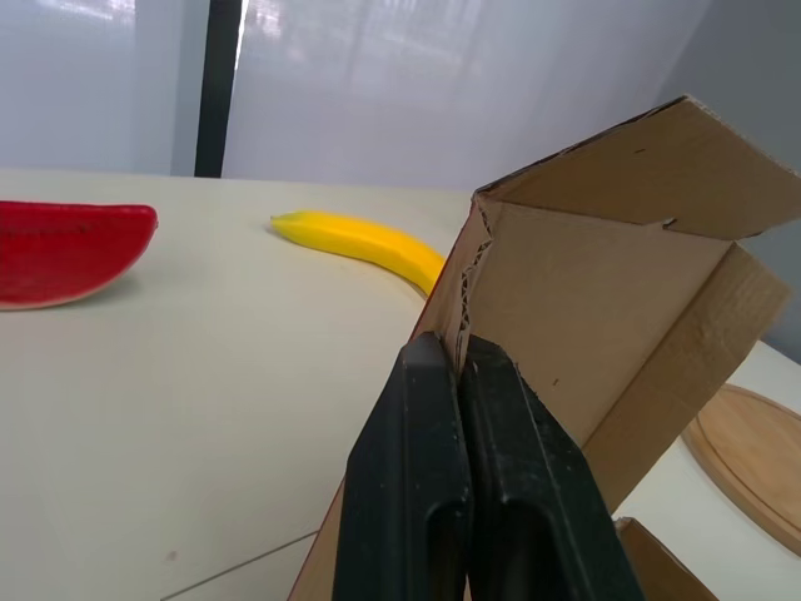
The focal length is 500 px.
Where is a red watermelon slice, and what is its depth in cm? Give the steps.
Pixel: (63, 251)
Edge pixels: (78, 204), (78, 298)
Span in the image = 298 - 204 = 94 px
Physical span ≈ 5.8 cm
Depth = focal length × physical span / span in the image = 500 × 5.8 / 94 = 30.9 cm
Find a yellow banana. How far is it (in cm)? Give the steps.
Pixel: (329, 232)
Edge pixels: (351, 257), (365, 220)
Span in the image = √((365 - 351)² + (257 - 220)²) = 40 px
Physical span ≈ 3.9 cm
Depth = focal length × physical span / span in the image = 500 × 3.9 / 40 = 48.8 cm
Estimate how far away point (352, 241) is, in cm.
45.8
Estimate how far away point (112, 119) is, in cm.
58.2
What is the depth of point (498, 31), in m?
0.782
